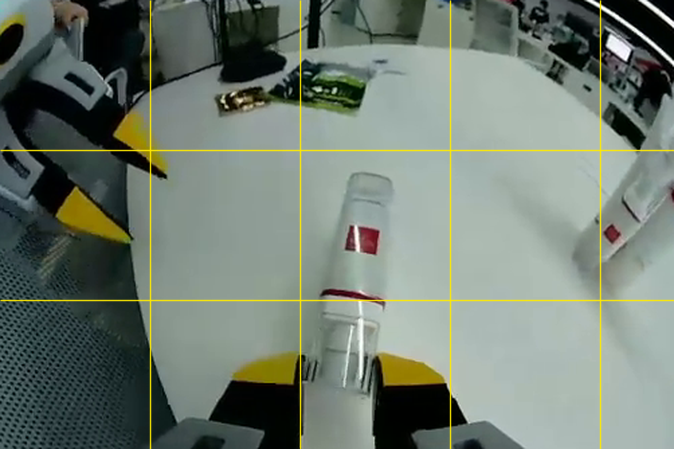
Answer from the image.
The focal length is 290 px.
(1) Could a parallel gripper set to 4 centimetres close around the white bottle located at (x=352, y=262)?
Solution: Yes.
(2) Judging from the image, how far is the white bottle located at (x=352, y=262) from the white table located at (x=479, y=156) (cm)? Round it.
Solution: 24
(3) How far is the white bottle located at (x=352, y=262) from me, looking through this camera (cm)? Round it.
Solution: 13
